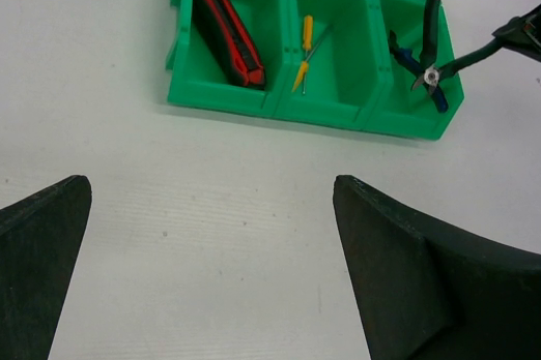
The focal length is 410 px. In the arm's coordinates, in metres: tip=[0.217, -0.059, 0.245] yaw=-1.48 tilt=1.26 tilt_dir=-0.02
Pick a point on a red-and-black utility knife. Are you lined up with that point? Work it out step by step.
Red-and-black utility knife: pixel (218, 22)
Where the gripper would land, going straight down: (134, 248)
Gap right in the picture ≈ 0.067 m
Gap up in the picture ≈ 0.235 m
Picture right, in the arm's axes = (cos(yaw), sin(yaw)) = (cos(-1.48), sin(-1.48)) = (0.091, -0.996)
Picture up, in the arm's axes = (-sin(yaw), cos(yaw)) = (0.996, 0.091)
Move = gap right × picture right + gap up × picture up = 0.067 × (0.091, -0.996) + 0.235 × (0.996, 0.091) = (0.240, -0.045) m
New position = tip + move = (0.217, -0.059) + (0.240, -0.045) = (0.457, -0.104) m
Length of the move = √(0.240² + (-0.045)²) = 0.244 m
Lined up (within 0.02 m)? 0.244 ≥ 0.02, so no
